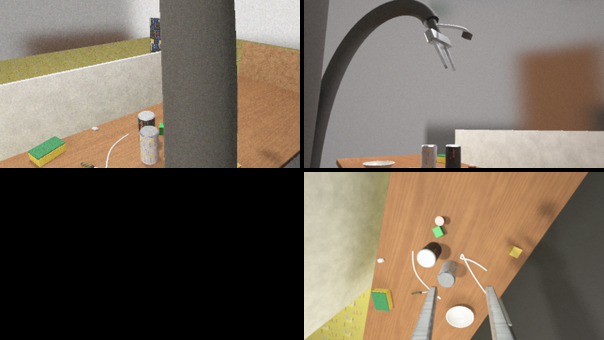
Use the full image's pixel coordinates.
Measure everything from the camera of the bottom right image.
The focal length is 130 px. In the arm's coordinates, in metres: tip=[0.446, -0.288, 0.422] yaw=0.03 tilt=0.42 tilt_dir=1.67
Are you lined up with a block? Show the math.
Block: at (438, 231)
Where the gripper would land: (464, 231)
Offset right in the image: about -0.094 m
Offset up in the image: about 0.008 m
Image right, in the arm's axes = (cos(yaw), sin(yaw)) = (cos(0.03), sin(0.03)) = (1.000, 0.030)
Image up, in the arm's axes = (-sin(yaw), cos(yaw)) = (-0.030, 1.000)
Move = offset right * image right + offset up * image up = -0.094 * (1.000, 0.030) + 0.008 * (-0.030, 1.000) = (-0.094, 0.005) m
Goal = tip + move = (0.446, -0.288) + (-0.094, 0.005) = (0.352, -0.283) m
Distance to move = sqrt((-0.094)^2 + 0.005^2) = 0.094 m
Lined up (within 0.02 m)? 0.094 >= 0.02, so no
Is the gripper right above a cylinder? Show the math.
Cylinder: at (440, 220)
Where the gripper would land: (464, 231)
Offset right in the image: about -0.083 m
Offset up in the image: about 0.045 m
Image right, in the arm's axes = (cos(yaw), sin(yaw)) = (cos(0.03), sin(0.03)) = (1.000, 0.030)
Image up, in the arm's axes = (-sin(yaw), cos(yaw)) = (-0.030, 1.000)
Move = offset right * image right + offset up * image up = -0.083 * (1.000, 0.030) + 0.045 * (-0.030, 1.000) = (-0.084, 0.043) m
Goal = tip + move = (0.446, -0.288) + (-0.084, 0.043) = (0.362, -0.245) m
Distance to move = sqrt((-0.084)^2 + 0.043^2) = 0.094 m
Lined up (within 0.02 m)? 0.094 >= 0.02, so no
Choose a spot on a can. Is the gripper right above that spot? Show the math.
Can: at (429, 255)
Where the gripper would land: (464, 231)
Offset right in the image: about -0.116 m
Offset up in the image: about -0.057 m
Image right, in the arm's axes = (cos(yaw), sin(yaw)) = (cos(0.03), sin(0.03)) = (1.000, 0.030)
Image up, in the arm's axes = (-sin(yaw), cos(yaw)) = (-0.030, 1.000)
Move = offset right * image right + offset up * image up = -0.116 * (1.000, 0.030) + (-0.057) * (-0.030, 1.000) = (-0.114, -0.060) m
Goal = tip + move = (0.446, -0.288) + (-0.114, -0.060) = (0.332, -0.348) m
Distance to move = sqrt((-0.114)^2 + (-0.060)^2) = 0.129 m
Lined up (within 0.02 m)? 0.129 >= 0.02, so no
